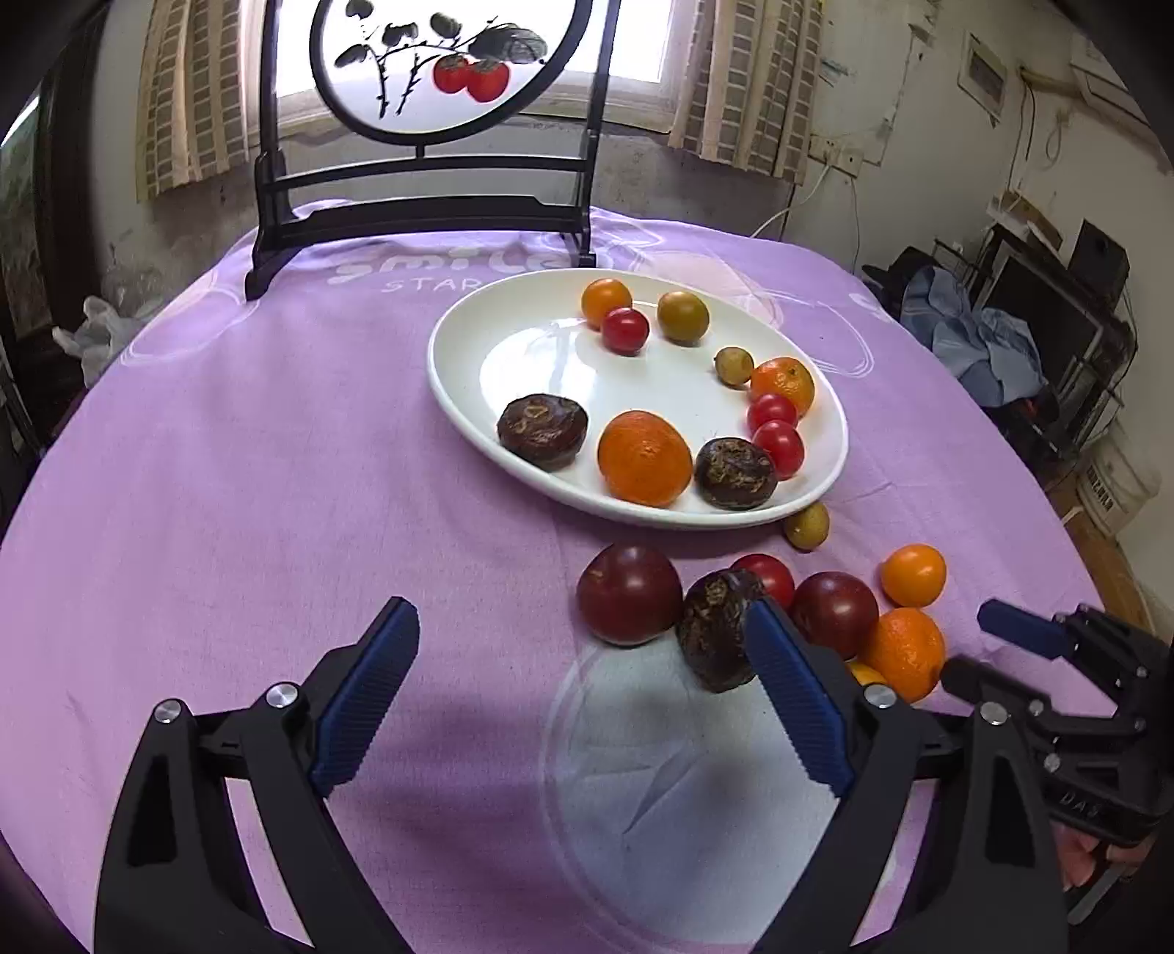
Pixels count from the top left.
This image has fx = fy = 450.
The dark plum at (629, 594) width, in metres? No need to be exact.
0.04

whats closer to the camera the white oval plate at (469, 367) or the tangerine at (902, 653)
tangerine

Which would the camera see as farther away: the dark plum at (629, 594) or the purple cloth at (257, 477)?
purple cloth

